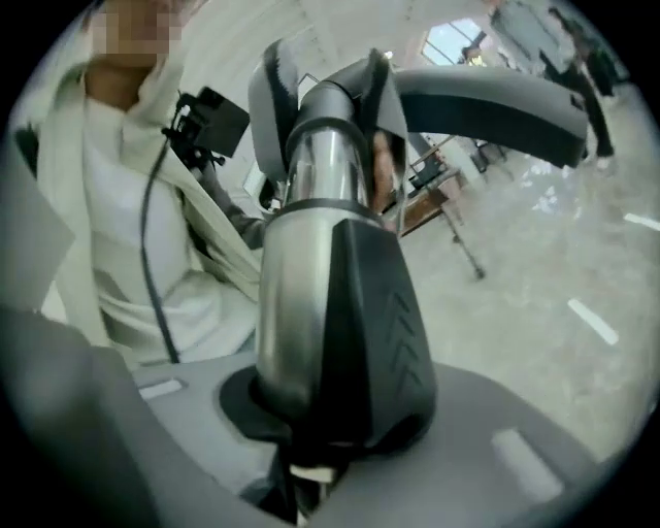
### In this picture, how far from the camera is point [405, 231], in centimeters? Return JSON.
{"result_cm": 209.5}

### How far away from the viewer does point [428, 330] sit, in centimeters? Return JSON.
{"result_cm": 71.4}

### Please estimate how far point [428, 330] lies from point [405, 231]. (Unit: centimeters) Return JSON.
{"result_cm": 169.9}

